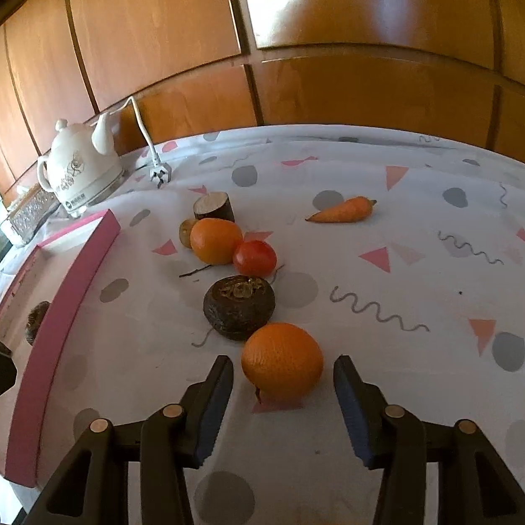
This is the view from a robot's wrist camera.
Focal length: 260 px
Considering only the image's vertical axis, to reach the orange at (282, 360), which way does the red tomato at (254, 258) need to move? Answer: down
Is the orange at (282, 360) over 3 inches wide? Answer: no
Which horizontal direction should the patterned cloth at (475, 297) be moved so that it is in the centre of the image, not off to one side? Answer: left
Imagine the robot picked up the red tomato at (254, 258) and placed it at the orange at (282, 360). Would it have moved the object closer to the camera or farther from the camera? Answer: closer
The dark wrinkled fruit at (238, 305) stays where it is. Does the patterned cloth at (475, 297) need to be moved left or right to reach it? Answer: left
